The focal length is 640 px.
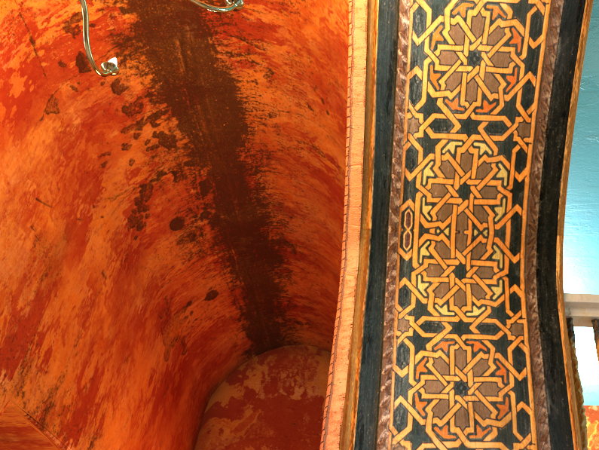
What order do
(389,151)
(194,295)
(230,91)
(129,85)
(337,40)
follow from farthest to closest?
(194,295)
(230,91)
(129,85)
(337,40)
(389,151)

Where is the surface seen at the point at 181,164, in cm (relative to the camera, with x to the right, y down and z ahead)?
(-96, -49, 574)

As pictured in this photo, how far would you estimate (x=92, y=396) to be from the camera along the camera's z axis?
17.0 feet

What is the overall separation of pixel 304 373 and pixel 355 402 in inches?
201

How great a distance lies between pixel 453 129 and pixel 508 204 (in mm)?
517

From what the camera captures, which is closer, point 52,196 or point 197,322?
point 52,196

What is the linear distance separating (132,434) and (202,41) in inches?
132

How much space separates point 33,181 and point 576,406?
3511 millimetres

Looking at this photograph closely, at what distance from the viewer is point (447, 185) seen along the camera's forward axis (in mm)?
3499

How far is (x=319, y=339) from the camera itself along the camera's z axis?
26.5 ft

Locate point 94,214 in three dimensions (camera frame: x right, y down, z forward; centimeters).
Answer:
(-147, -6, 516)

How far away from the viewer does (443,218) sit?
11.5 ft

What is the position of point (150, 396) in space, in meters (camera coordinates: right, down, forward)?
(-1.35, 1.61, 6.28)

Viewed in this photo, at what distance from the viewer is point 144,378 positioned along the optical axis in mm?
6134

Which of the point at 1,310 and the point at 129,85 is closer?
the point at 1,310

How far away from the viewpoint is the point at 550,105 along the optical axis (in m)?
3.33

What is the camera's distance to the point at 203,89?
533cm

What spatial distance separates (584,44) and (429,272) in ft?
4.70

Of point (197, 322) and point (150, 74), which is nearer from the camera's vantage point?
point (150, 74)

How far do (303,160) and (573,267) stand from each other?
2535 millimetres

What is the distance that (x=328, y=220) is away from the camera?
6103 millimetres

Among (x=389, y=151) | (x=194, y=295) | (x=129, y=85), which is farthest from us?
(x=194, y=295)

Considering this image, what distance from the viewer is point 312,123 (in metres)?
5.31
